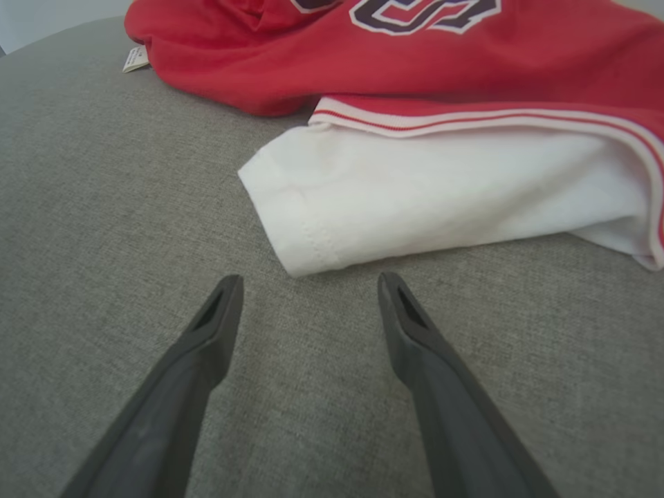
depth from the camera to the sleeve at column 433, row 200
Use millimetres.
It's 119 millimetres away.
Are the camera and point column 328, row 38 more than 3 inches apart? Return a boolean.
true
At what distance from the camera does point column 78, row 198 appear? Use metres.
It's 0.170 metres away.
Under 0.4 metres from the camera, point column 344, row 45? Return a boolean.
true
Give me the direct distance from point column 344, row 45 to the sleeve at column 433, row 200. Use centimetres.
They're about 9.8 centimetres apart.
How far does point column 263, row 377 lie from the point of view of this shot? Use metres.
Approximately 0.105 metres.
